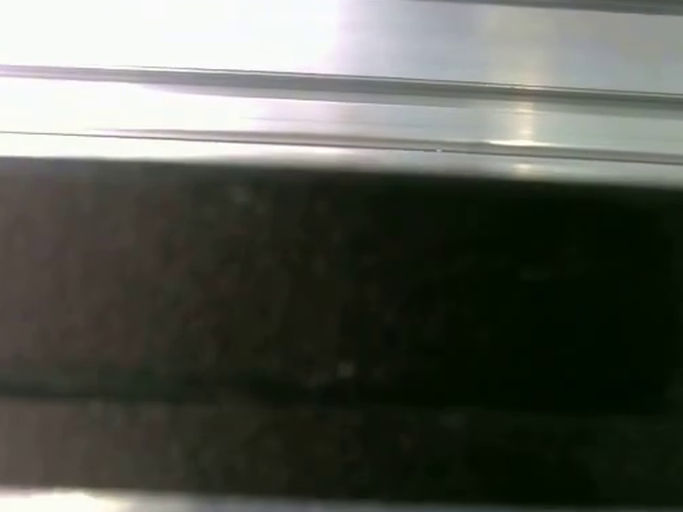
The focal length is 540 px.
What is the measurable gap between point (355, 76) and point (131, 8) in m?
0.086

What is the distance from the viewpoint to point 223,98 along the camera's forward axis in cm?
20.2

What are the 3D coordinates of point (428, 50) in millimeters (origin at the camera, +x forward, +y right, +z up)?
(204, 32, 76)

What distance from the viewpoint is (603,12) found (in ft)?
0.681

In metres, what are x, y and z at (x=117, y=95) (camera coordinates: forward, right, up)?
(0.200, -0.083, 0.059)

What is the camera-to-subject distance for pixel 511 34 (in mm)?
206

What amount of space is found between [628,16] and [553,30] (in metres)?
0.029

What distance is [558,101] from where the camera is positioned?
0.207 m

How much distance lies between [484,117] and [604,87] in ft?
0.155

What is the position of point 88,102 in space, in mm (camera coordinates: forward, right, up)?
(200, -93, 57)

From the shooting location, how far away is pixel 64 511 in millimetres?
156

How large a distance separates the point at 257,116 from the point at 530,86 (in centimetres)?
10.2

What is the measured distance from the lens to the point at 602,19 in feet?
0.681

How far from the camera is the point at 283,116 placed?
0.202 metres

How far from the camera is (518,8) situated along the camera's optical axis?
8.12 inches

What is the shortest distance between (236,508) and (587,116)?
185mm

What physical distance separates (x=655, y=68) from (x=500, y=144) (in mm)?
66

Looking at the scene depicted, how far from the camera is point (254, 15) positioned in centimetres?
20.2
